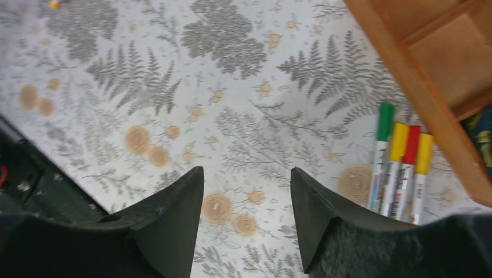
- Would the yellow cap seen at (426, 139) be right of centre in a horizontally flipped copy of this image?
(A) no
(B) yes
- (A)
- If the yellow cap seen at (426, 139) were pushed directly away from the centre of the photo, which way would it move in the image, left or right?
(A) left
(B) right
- (B)
